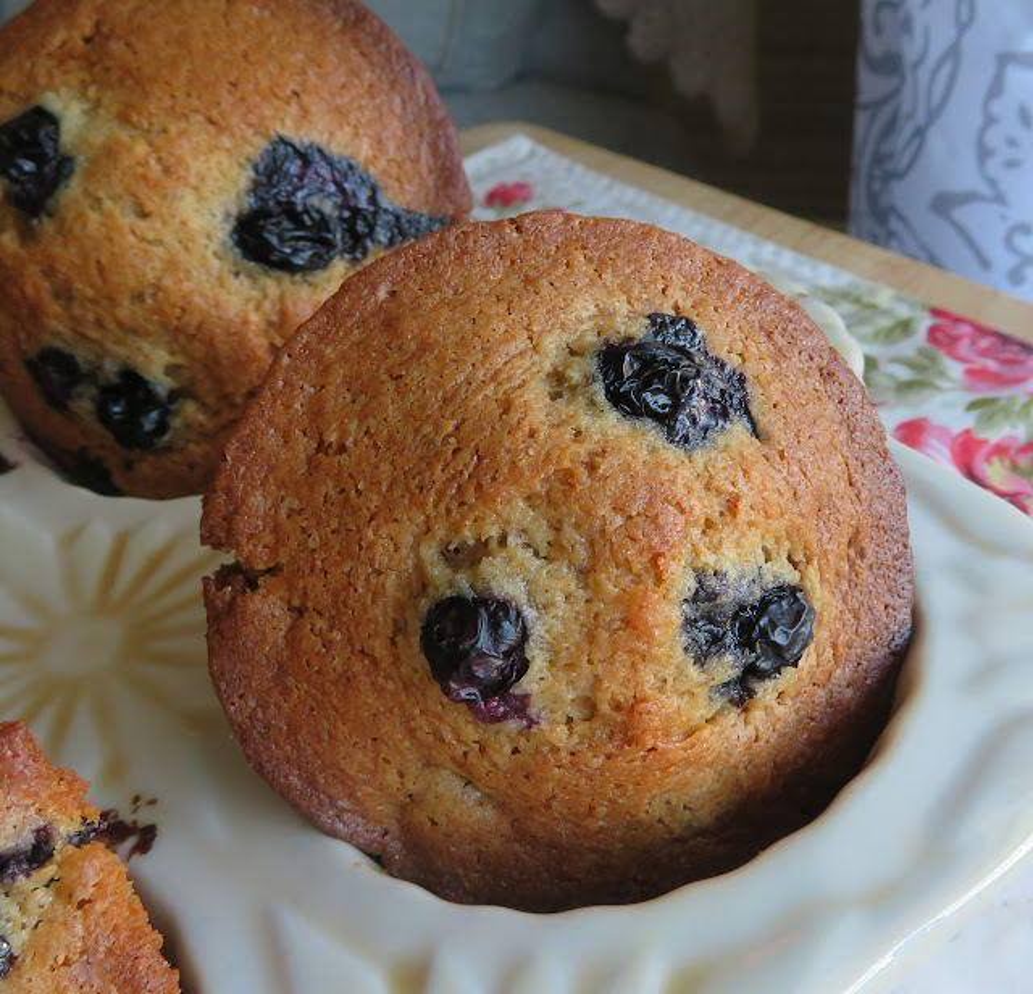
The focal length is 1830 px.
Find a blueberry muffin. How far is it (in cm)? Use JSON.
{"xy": [556, 565], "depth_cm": 19.8}
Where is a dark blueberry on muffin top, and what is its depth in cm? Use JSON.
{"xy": [673, 383], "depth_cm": 20.0}
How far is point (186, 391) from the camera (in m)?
0.266
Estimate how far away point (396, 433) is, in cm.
20.4
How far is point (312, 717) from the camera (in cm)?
20.8
